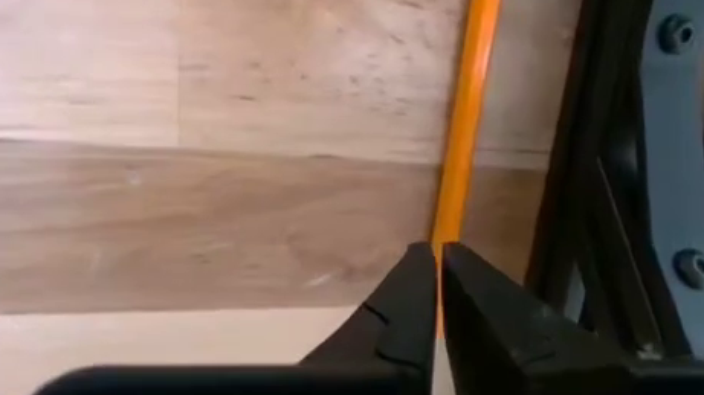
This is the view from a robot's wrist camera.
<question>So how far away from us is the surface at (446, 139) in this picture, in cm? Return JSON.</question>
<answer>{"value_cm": 12.9}</answer>
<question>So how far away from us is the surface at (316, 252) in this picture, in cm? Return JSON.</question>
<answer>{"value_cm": 13.3}</answer>
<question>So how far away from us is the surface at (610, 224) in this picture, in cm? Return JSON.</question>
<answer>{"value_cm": 11.7}</answer>
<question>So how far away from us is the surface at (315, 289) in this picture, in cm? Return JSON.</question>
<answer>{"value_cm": 13.7}</answer>
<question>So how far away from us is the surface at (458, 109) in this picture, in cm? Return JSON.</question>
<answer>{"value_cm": 12.5}</answer>
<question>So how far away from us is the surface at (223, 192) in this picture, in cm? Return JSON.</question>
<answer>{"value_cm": 12.4}</answer>
